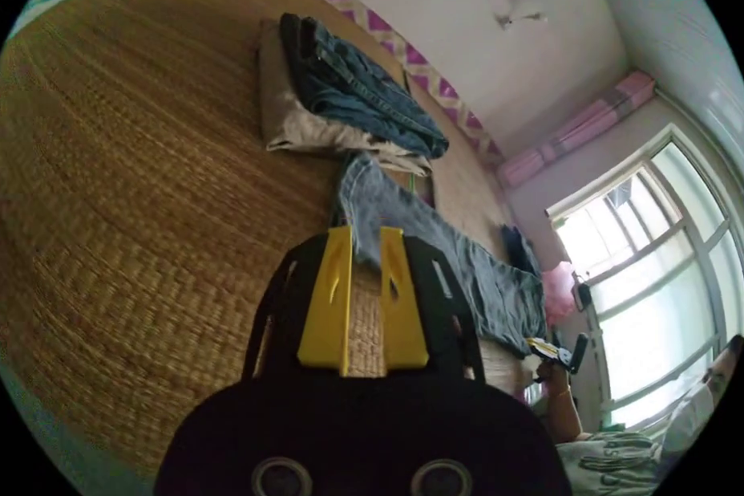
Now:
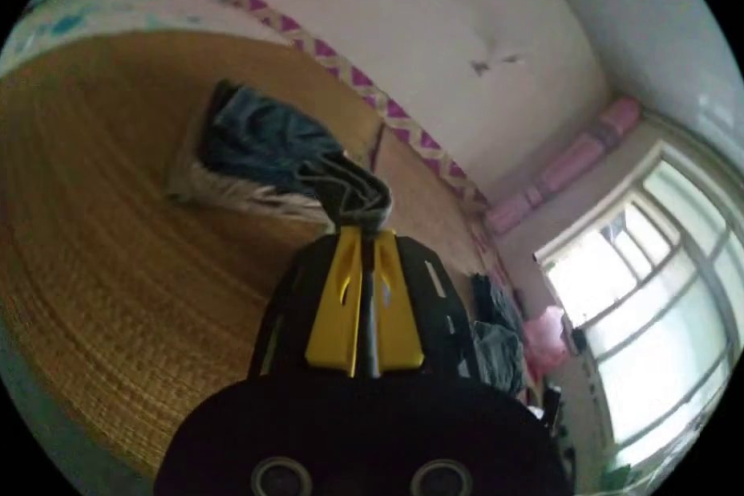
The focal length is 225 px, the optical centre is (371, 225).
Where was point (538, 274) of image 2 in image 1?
[549, 229]
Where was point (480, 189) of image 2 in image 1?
[495, 142]
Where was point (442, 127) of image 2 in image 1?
[462, 77]
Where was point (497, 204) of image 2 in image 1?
[511, 157]
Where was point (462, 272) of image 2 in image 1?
[494, 222]
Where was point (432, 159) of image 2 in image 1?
[450, 108]
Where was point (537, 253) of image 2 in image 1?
[549, 209]
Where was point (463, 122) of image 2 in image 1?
[483, 73]
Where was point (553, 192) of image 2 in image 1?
[567, 151]
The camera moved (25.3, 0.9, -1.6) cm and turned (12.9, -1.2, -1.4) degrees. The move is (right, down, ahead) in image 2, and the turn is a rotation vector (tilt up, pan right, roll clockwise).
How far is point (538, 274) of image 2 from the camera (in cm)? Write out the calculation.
In image 1: (549, 229)
Lens distortion: too large to triangulate
Depth ≈ 197.9 cm
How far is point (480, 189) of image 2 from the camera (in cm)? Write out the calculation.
In image 1: (495, 142)
Lens distortion: too large to triangulate
Depth ≈ 264.6 cm
